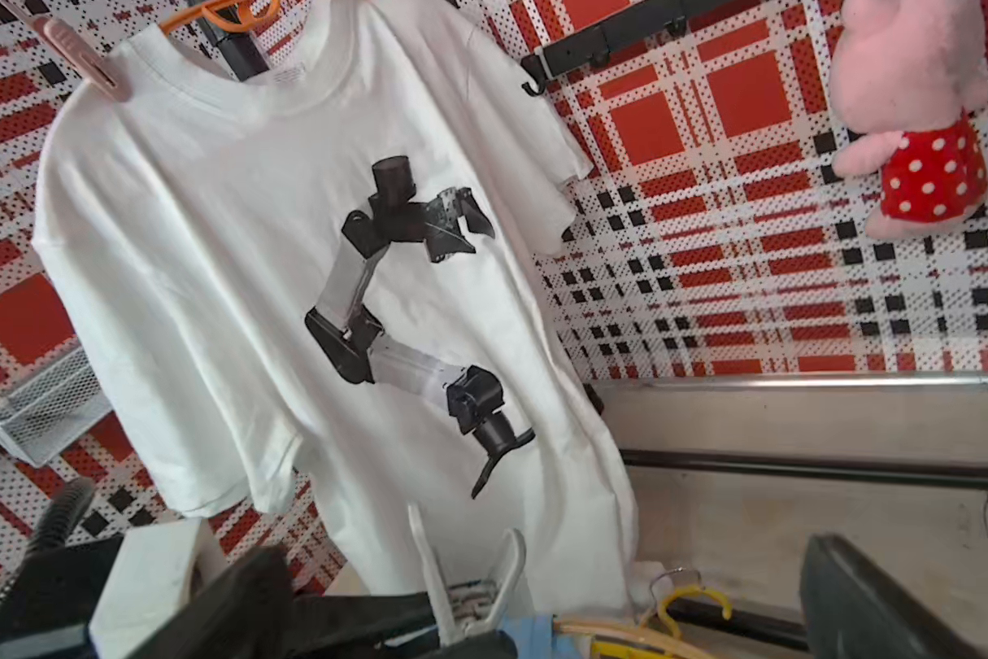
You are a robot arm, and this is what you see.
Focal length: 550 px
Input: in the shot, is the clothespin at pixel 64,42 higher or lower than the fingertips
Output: higher
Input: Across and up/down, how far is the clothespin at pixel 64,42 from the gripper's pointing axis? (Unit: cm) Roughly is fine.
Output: left by 30 cm / up by 6 cm
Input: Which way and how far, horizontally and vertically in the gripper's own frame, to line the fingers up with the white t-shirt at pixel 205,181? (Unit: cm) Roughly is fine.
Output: left by 25 cm / down by 3 cm
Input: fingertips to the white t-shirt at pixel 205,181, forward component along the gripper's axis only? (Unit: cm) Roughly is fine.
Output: approximately 33 cm
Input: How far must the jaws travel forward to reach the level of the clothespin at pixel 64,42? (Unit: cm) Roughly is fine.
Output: approximately 30 cm
